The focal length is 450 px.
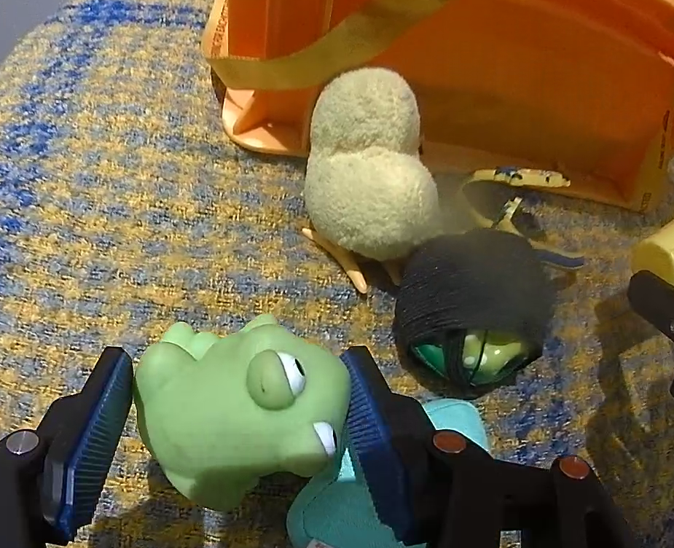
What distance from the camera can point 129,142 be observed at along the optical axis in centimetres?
19.3

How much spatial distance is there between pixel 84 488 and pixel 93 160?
168mm

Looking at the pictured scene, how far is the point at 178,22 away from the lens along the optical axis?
0.244 m

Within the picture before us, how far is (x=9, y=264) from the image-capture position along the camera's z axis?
152 mm

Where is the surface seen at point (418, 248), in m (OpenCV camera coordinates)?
(0.032, -0.009, 0.173)

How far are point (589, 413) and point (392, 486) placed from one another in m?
0.158

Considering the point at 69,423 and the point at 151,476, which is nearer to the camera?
the point at 69,423

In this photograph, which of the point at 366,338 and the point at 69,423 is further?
the point at 366,338

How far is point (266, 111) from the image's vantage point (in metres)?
0.205

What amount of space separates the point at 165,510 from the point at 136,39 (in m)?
0.258

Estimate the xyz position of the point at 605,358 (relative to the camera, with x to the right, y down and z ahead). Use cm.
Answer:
(14.1, 4.4, 19.8)

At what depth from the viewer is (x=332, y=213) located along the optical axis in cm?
17.0

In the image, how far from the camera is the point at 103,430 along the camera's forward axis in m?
0.078

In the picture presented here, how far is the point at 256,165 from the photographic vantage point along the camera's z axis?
0.204m

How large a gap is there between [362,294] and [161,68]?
16.8 centimetres

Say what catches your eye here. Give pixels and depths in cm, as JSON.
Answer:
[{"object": "pale yellow plush chick", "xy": [367, 168], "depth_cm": 16.2}, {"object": "green rubber frog-head toy", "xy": [240, 409], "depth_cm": 9.3}, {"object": "blue-and-yellow woven cloth", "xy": [65, 201], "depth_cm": 17.1}]

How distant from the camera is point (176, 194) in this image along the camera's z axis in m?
0.187
